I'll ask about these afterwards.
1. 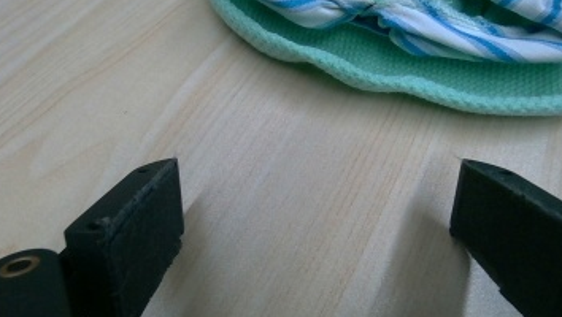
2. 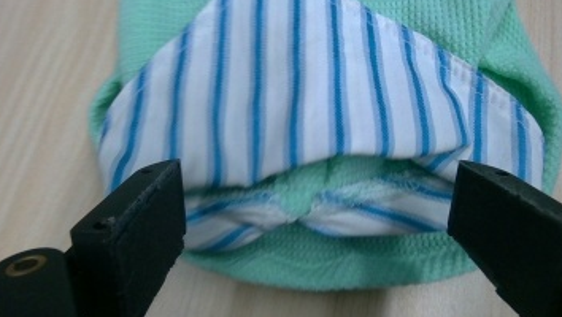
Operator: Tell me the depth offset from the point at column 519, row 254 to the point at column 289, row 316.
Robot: 2.2 in
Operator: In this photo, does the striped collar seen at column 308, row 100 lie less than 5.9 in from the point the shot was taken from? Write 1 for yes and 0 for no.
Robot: 1
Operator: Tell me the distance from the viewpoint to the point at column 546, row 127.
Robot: 5.2 in
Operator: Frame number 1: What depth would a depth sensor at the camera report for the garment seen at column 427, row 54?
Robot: 5.0 in
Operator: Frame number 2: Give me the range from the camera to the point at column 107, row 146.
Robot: 4.4 in
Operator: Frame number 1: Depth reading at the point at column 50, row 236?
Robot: 4.1 in
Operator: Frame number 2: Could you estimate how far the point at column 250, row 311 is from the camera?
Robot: 4.9 in
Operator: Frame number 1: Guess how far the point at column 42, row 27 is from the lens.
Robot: 5.7 in
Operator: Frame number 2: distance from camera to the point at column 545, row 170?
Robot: 5.1 in
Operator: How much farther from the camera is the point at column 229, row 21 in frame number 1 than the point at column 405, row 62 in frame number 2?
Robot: 1.0 in
